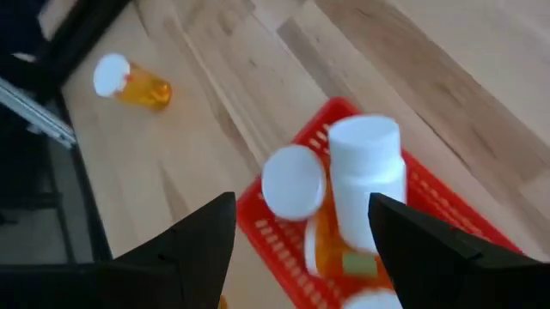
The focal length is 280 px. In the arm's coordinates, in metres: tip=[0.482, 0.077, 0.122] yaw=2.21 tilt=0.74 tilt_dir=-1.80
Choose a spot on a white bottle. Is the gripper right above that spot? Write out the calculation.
White bottle: pixel (367, 163)
Where the gripper would land: (345, 204)
Gap right in the picture ≈ 0.017 m
Gap up in the picture ≈ 0.019 m
Picture right, in the arm's axes = (cos(yaw), sin(yaw)) = (cos(2.21), sin(2.21)) = (-0.597, 0.803)
Picture up, in the arm's axes = (-sin(yaw), cos(yaw)) = (-0.803, -0.597)
Move = gap right × picture right + gap up × picture up = 0.017 × (-0.597, 0.803) + 0.019 × (-0.803, -0.597) = (-0.025, 0.002) m
Target = tip + move = (0.482, 0.077) + (-0.025, 0.002) = (0.457, 0.079) m
Length of the move = √((-0.025)² + 0.002²) = 0.025 m
Lined up (within 0.02 m)? 0.025 ≥ 0.02, so no
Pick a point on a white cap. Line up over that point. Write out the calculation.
White cap: pixel (293, 172)
Where the gripper would land: (345, 204)
Gap right in the picture ≈ -0.032 m
Gap up in the picture ≈ 0.019 m
Picture right, in the arm's axes = (cos(yaw), sin(yaw)) = (cos(2.21), sin(2.21)) = (-0.597, 0.803)
Picture up, in the arm's axes = (-sin(yaw), cos(yaw)) = (-0.803, -0.597)
Move = gap right × picture right + gap up × picture up = -0.032 × (-0.597, 0.803) + 0.019 × (-0.803, -0.597) = (0.004, -0.037) m
Target = tip + move = (0.482, 0.077) + (0.004, -0.037) = (0.486, 0.040) m
Length of the move = √(0.004² + (-0.037)²) = 0.037 m
Lined up before moving (within 0.02 m)? 0.037 ≥ 0.02, so no
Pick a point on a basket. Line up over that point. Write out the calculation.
Basket: pixel (276, 234)
Where the gripper would land: (345, 204)
Gap right in the picture ≈ -0.061 m
Gap up in the picture ≈ -0.022 m
Picture right, in the arm's axes = (cos(yaw), sin(yaw)) = (cos(2.21), sin(2.21)) = (-0.597, 0.803)
Picture up, in the arm's axes = (-sin(yaw), cos(yaw)) = (-0.803, -0.597)
Move = gap right × picture right + gap up × picture up = -0.061 × (-0.597, 0.803) + (-0.022) × (-0.803, -0.597) = (0.054, -0.036) m
Target = tip + move = (0.482, 0.077) + (0.054, -0.036) = (0.536, 0.041) m
Length of the move = √(0.054² + (-0.036)²) = 0.065 m
Lined up before moving (within 0.02 m)? 0.065 ≥ 0.02, so no
